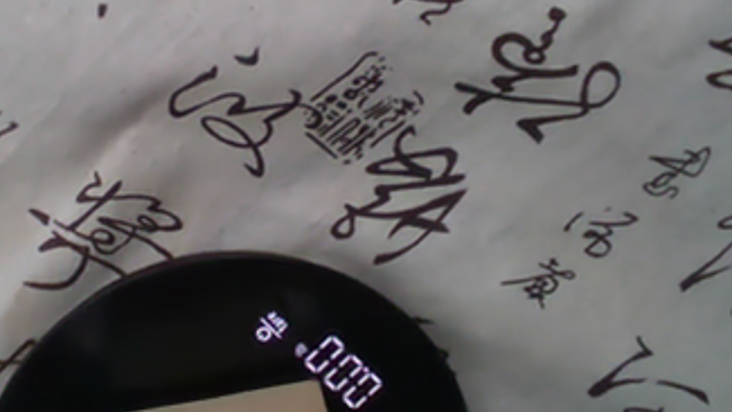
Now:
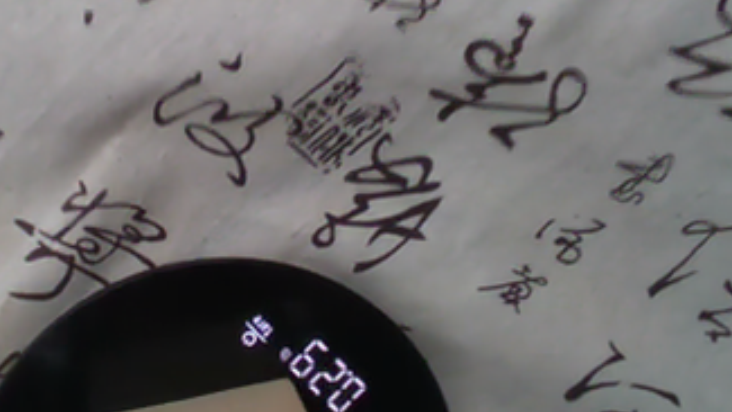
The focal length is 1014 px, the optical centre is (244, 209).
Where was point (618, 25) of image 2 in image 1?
[655, 17]
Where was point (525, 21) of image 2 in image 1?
[557, 14]
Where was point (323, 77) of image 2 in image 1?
[343, 71]
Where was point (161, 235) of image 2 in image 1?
[177, 225]
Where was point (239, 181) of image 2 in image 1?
[257, 172]
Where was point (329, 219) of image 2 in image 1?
[349, 210]
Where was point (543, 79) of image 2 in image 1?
[575, 73]
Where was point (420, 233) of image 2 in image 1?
[442, 225]
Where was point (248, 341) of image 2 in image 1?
[263, 336]
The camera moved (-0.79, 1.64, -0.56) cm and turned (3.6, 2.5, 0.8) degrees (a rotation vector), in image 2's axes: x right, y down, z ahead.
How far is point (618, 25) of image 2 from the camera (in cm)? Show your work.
In image 1: (655, 17)
Lens distortion: small
Corrected for the turn = (655, 17) rotated by (-3.6, -2.5, -0.8) degrees = (598, 80)
Shift in y = 80 − 25 = 55 px
Pixels from centre = 80 − 209 = -129 px
Depth = (focal length × move down − pixels from centre × move ahead) / shift = (1014 × 1.64 − (-129) × (-0.56)) / 55 = (1662.96 − 72.24) / 55 = 1590.72 / 55 = 28.9 cm
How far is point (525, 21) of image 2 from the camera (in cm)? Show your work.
In image 1: (557, 14)
Lens distortion: small
Corrected for the turn = (557, 14) rotated by (-3.6, -2.5, -0.8) degrees = (504, 77)
Shift in y = 77 − 21 = 56 px
Pixels from centre = 77 − 209 = -132 px
Depth = (focal length × move down − pixels from centre × move ahead) / shift = (1014 × 1.64 − (-132) × (-0.56)) / 56 = (1662.96 − 73.92) / 56 = 1589.04 / 56 = 28.4 cm
